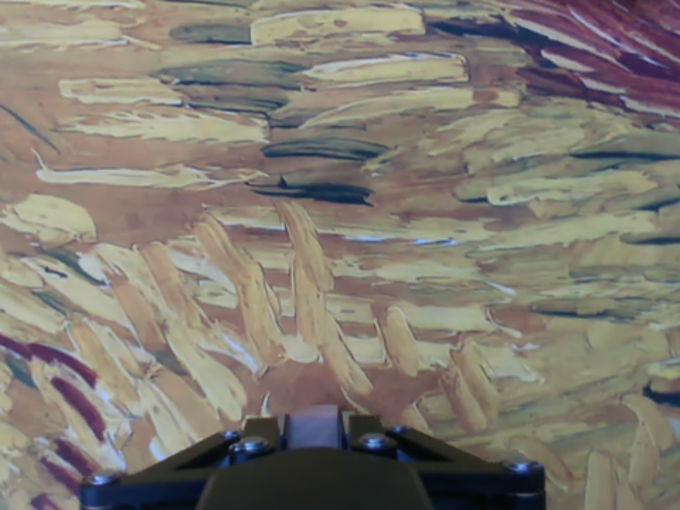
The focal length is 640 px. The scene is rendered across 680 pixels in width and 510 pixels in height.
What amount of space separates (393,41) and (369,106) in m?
0.03

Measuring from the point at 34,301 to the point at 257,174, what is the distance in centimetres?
10.8

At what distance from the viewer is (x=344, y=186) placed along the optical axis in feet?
0.91

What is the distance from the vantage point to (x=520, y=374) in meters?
0.29

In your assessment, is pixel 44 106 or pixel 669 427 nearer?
pixel 44 106

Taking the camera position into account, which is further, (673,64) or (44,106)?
(673,64)

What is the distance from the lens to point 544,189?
0.28 metres

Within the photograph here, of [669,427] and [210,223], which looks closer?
[210,223]

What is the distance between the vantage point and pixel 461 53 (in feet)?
0.91

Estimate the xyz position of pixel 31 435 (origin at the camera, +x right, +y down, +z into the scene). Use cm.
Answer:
(-13.1, 7.7, 27.1)

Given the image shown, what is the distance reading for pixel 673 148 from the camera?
0.943 feet

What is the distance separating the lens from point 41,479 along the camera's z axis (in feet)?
0.90

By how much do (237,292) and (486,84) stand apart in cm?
14.1

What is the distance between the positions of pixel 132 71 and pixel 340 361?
15.2 centimetres

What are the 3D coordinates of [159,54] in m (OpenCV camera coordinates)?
(-0.076, -0.084, 0.268)

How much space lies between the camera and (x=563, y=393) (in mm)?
289

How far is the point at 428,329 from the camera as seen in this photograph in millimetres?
283

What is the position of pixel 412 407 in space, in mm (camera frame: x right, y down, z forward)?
(32, 67, 285)

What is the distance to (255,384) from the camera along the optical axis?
0.913 feet

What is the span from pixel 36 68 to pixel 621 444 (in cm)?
30.2

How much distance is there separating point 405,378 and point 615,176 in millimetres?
128
